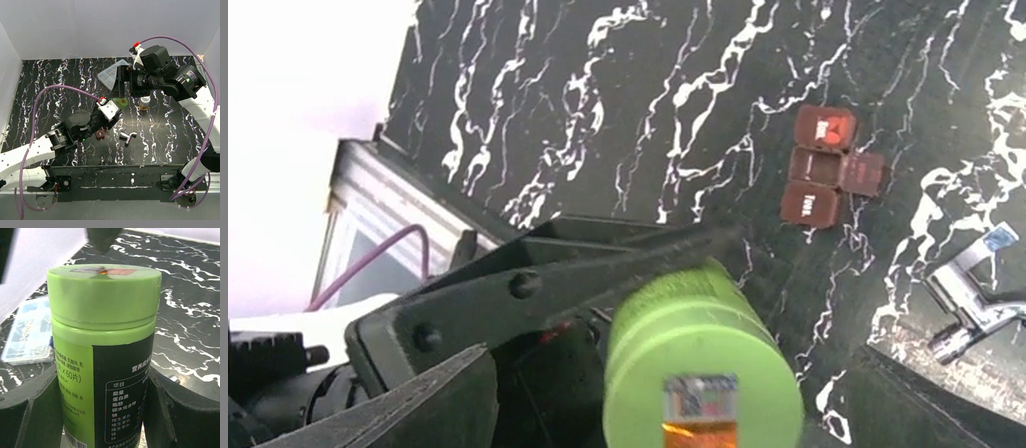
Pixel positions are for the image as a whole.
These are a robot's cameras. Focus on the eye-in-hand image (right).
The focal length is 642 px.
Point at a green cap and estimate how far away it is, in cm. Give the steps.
Position in the image: (702, 384)
Edges: (608, 446), (774, 345)
Size in the image = √((774 - 608)² + (446 - 345)²) = 194 px
Physical size ≈ 4.8 cm
Distance from the camera = focal length · physical size / size in the image = 642 · 4.8 / 194 = 15.9 cm
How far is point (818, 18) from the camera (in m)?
0.477
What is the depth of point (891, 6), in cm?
45.1
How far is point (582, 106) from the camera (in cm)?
59.0
